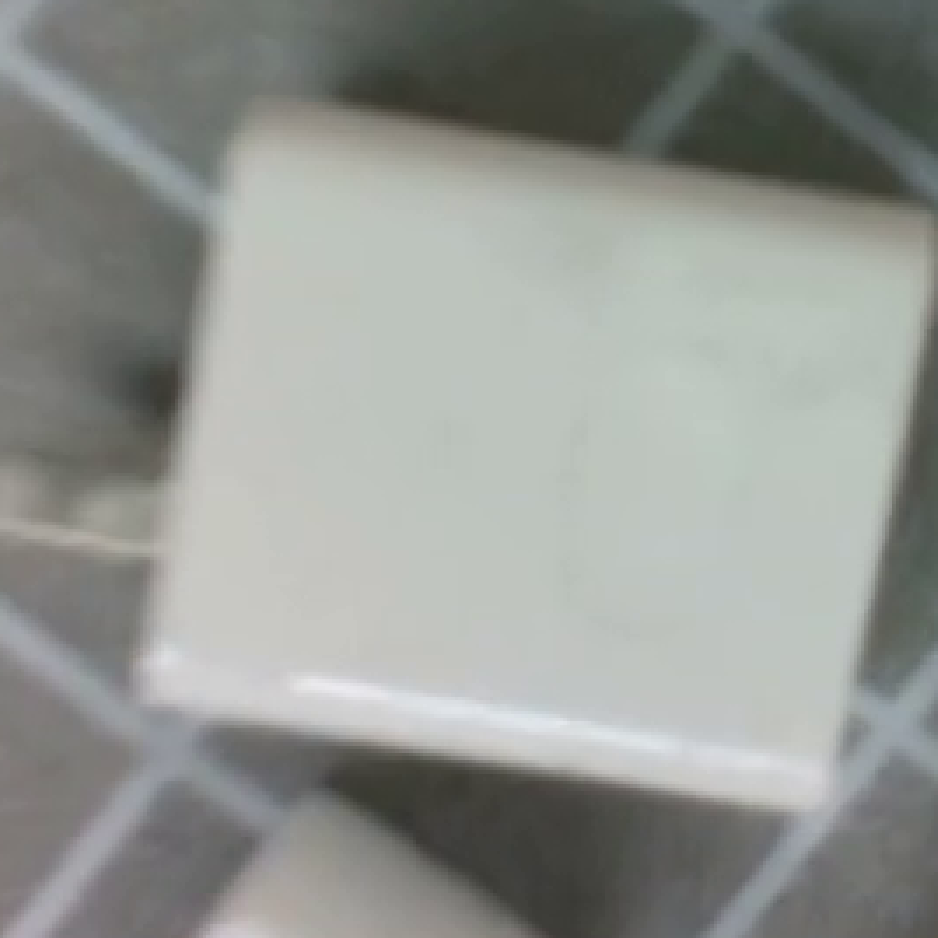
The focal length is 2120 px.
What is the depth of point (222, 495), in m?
0.160
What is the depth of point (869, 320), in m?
0.161
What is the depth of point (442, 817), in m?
0.195
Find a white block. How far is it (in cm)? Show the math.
Location: (544, 435)
Edges: (189, 397), (886, 516)
Apparent size = sqrt((886 - 189)**2 + (516 - 397)**2) = 707 px
True size ~ 5.4 cm
Distance from the camera = focal length * true size / apparent size = 2120 * 5.4 / 707 = 16.2 cm
